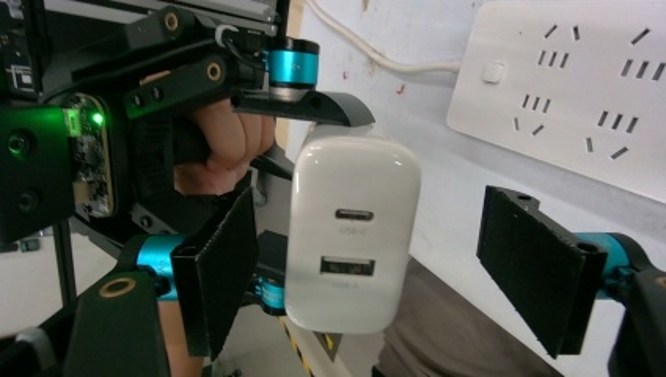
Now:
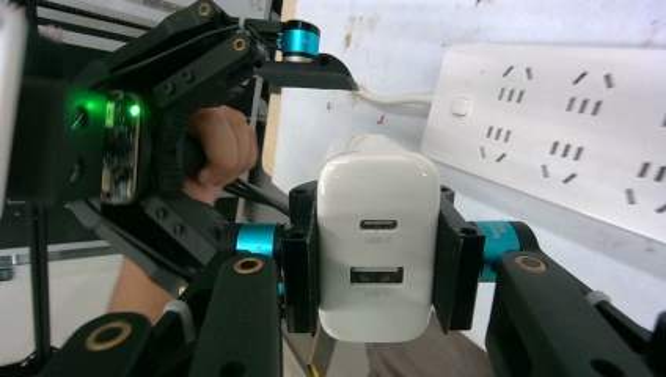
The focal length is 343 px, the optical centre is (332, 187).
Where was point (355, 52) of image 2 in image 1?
[374, 16]
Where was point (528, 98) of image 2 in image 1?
[574, 61]
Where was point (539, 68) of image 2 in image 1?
[590, 26]
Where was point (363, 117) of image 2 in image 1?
[382, 86]
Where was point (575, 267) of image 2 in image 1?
hidden
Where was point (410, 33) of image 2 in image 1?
out of view
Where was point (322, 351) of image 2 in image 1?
hidden
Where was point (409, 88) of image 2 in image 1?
[433, 54]
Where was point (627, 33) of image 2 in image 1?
out of view
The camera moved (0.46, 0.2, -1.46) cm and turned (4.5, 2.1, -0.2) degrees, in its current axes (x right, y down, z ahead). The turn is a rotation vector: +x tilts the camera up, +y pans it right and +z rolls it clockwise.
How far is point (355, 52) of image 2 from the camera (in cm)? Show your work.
Same point in image 1: (374, 16)
Lens distortion: small
Corrected for the turn = (374, 16) rotated by (-4.5, -2.1, 0.2) degrees = (361, 49)
Disparity in x = 361 − 355 = 6 px, too small to triangulate
Depth by eye ≈ 38.2 cm
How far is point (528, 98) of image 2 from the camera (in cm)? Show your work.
Same point in image 1: (574, 61)
Lens distortion: small
Corrected for the turn = (574, 61) rotated by (-4.5, -2.1, 0.2) degrees = (550, 94)
Disparity in x = 550 − 528 = 22 px
Pixels from centre = 550 − 332 = 218 px
Depth = (focal length × move right − pixels from centre × move ahead) ÷ disparity = (343 × 0.46 − 218 × (-1.46)) ÷ 22 = (157.78 − (-318.28)) ÷ 22 = 476.06 ÷ 22 = 21.6 cm
